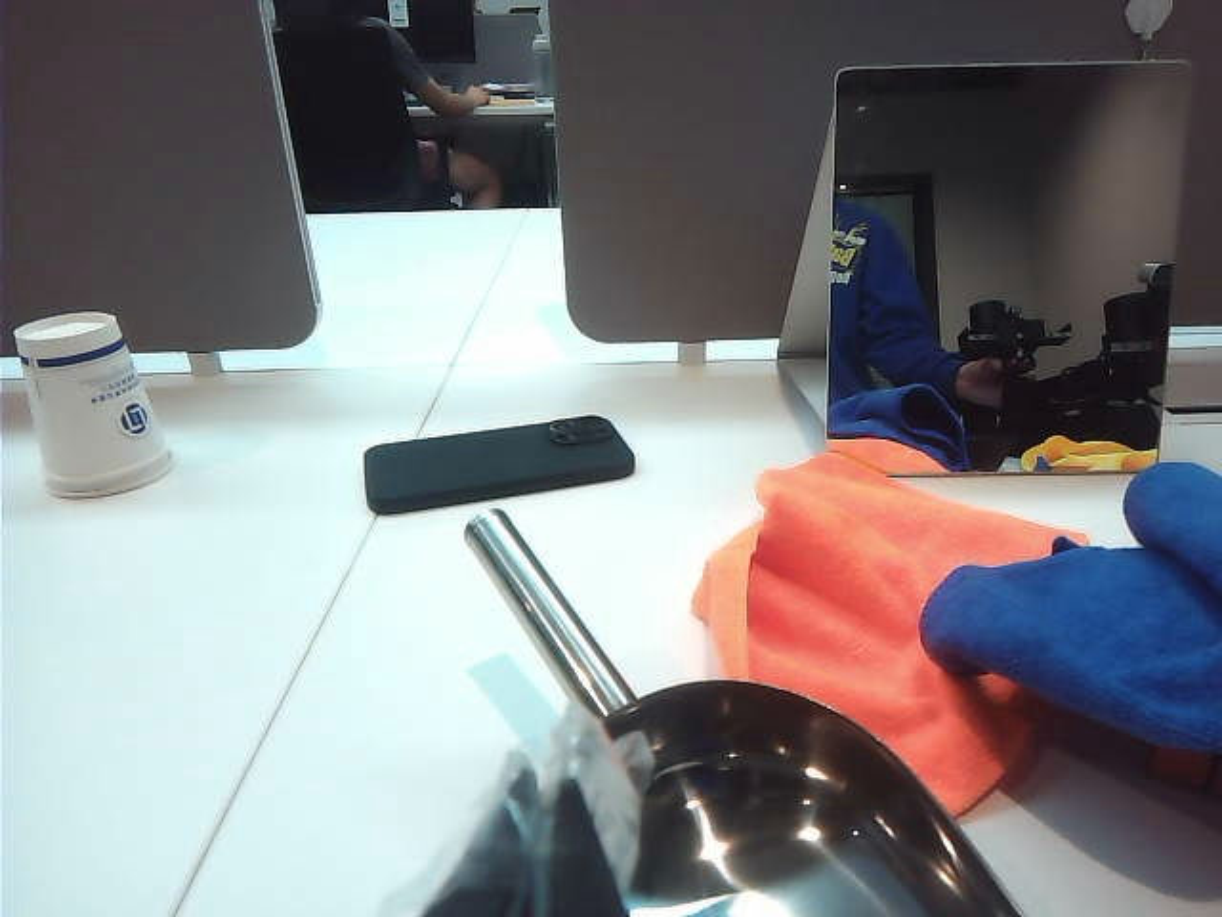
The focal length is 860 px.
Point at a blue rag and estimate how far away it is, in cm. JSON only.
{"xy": [909, 415], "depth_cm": 52.5}
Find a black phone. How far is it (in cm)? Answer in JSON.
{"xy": [430, 472], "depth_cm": 52.5}
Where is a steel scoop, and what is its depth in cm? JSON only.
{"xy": [783, 810], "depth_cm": 25.4}
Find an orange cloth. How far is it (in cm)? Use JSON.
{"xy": [808, 602], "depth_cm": 37.8}
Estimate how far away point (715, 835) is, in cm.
24.9
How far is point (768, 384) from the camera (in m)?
0.667
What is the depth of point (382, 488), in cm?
50.7
